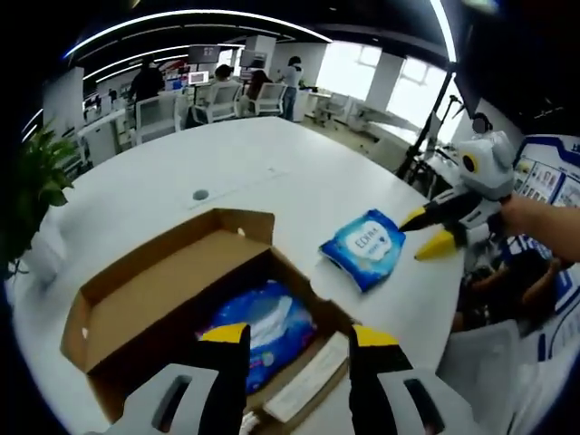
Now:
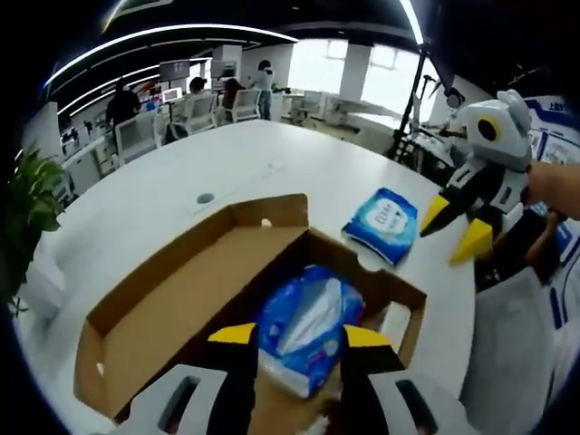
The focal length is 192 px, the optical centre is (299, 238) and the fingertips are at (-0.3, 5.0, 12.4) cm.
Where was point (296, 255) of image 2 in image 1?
[258, 268]
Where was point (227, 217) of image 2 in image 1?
[212, 219]
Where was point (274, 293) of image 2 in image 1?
[232, 299]
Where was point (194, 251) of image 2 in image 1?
[179, 245]
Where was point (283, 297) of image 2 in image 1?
[236, 305]
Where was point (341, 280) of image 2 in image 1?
[294, 300]
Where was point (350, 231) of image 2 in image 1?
[326, 251]
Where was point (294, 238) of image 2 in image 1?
[256, 254]
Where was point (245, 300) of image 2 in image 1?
[201, 302]
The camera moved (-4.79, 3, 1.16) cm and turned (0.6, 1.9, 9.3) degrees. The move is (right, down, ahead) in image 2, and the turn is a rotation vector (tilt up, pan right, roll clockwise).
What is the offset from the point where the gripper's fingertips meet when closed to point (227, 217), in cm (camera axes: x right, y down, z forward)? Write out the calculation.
Match in image 1: (212, 219)
Lens distortion: too large to triangulate
Depth by eye ~ 29.6 cm
Right of the camera ~ -11.7 cm
Down from the camera ~ -3.5 cm
Offset = (right, down, depth) - fingertips = (-11.7, -3.5, 29.6) - (-0.3, 5.0, 12.4) = (-11.4, -8.5, 17.2) cm
Between the fingers? no
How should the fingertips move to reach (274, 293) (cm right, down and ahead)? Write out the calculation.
Match in image 1: (232, 299)
Lens distortion: too large to triangulate
Depth by eye ~ 19.5 cm
Right of the camera ~ -2.7 cm
Down from the camera ~ 5.7 cm
Offset = (right, down, depth) - fingertips = (-2.7, 5.7, 19.5) - (-0.3, 5.0, 12.4) = (-2.4, 0.7, 7.1) cm
Between the fingers? no
